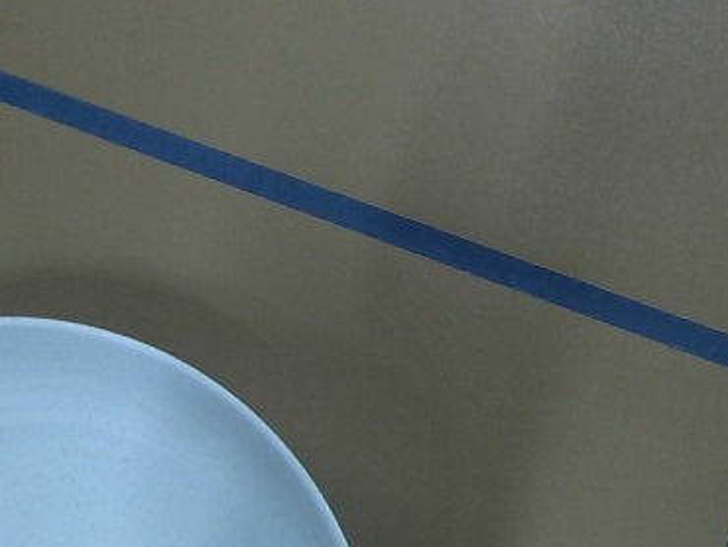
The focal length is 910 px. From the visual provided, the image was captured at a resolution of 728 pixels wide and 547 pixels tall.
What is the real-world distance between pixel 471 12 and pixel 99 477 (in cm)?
19.3

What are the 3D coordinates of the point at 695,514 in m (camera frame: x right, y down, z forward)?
(0.104, 0.076, 0.277)

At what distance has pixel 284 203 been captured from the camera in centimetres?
30.4

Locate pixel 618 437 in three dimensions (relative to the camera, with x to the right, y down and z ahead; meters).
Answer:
(0.081, 0.052, 0.282)

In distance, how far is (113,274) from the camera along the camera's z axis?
314 millimetres

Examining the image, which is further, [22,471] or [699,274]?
[22,471]

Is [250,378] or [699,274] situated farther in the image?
[250,378]

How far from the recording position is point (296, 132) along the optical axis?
30.5 cm

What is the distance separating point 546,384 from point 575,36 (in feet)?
0.372

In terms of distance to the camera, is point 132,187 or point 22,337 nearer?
point 22,337

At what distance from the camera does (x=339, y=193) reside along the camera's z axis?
30.1 centimetres

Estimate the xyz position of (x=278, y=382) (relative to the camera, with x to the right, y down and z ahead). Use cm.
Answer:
(-2.8, 3.6, 30.2)

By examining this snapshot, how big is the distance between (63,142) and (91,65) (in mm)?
27

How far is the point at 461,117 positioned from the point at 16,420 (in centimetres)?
17.3

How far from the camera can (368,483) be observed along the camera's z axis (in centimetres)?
29.6

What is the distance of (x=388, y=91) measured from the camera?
30.0cm

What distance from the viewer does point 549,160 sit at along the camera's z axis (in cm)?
29.0

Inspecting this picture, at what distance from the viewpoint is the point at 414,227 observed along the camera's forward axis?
29.7cm

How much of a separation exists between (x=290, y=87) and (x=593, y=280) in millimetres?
118

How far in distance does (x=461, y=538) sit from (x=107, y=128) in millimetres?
179

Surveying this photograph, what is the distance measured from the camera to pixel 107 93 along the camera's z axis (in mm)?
317
